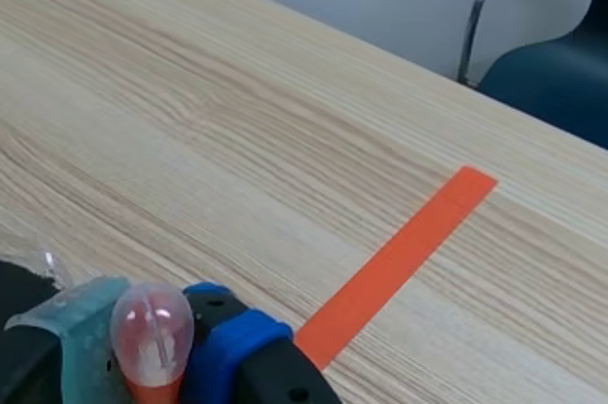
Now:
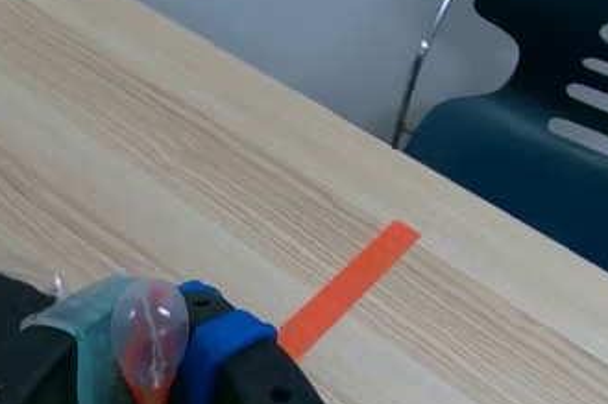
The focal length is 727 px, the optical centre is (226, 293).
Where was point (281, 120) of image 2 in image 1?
[320, 61]
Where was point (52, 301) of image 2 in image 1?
[44, 292]
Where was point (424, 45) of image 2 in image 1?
out of view
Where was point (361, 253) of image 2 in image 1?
[423, 206]
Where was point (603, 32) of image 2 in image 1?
out of view
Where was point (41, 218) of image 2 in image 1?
[38, 190]
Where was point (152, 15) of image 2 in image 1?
out of view
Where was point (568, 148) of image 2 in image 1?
out of view
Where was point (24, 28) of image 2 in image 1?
out of view
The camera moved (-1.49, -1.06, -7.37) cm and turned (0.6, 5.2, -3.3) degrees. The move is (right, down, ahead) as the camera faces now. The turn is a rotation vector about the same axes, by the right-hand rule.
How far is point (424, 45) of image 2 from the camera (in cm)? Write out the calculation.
Same point in image 1: out of view, so can't triangulate
Depth ≈ 93.3 cm
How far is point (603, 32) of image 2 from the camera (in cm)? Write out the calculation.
Same point in image 1: out of view, so can't triangulate
Depth ≈ 90.7 cm
